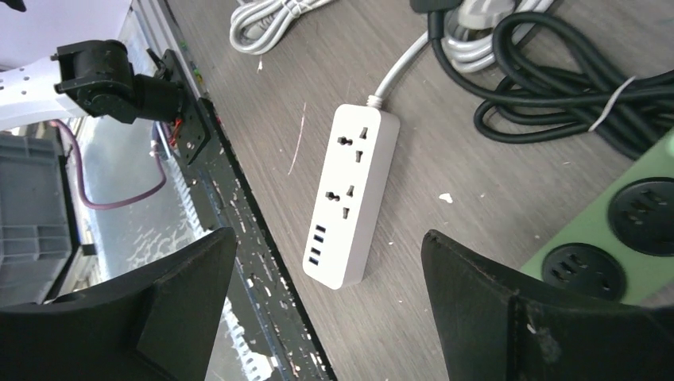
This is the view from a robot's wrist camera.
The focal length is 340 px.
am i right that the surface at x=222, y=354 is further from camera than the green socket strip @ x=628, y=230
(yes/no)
Yes.

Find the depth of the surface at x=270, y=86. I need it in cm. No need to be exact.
I'd estimate 40cm.

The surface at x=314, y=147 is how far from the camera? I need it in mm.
Somewhere near 359mm.

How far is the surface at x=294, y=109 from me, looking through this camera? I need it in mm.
The depth is 378mm.

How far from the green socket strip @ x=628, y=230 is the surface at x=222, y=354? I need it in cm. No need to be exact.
~45cm

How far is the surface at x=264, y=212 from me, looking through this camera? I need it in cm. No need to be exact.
Around 41cm.

